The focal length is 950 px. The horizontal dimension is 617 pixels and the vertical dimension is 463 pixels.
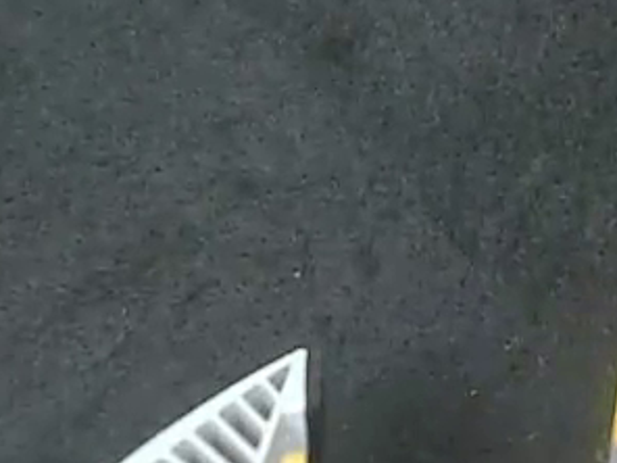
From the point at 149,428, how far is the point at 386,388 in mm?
45

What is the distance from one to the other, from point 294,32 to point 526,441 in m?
0.094

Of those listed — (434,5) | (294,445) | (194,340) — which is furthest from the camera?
(434,5)

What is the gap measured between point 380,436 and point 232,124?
2.64 inches

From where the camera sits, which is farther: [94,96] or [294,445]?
[94,96]

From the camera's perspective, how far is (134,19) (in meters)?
0.187

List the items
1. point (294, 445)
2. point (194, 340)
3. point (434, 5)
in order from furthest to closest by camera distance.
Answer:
point (434, 5)
point (194, 340)
point (294, 445)

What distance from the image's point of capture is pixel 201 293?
0.589ft

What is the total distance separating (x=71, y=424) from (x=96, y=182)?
0.044 metres

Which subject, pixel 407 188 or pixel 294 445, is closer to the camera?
pixel 294 445

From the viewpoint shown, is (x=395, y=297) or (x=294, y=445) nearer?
(x=294, y=445)

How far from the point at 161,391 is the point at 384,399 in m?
0.042

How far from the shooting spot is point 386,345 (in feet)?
0.604

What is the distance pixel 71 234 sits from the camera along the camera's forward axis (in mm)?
178

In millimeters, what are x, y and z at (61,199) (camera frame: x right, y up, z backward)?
(-45, 6, -178)

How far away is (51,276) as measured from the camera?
0.576 ft

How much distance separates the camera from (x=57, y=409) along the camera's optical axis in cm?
17.2

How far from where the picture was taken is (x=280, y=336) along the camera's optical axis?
18.1cm

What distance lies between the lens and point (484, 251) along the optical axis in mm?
192

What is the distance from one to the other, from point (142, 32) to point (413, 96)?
5.6 centimetres

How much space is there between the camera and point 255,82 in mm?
189

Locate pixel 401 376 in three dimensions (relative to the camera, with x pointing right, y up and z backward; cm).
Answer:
(1.8, -2.8, -18.4)

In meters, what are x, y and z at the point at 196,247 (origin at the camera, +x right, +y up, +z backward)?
(-0.021, -0.003, -0.181)
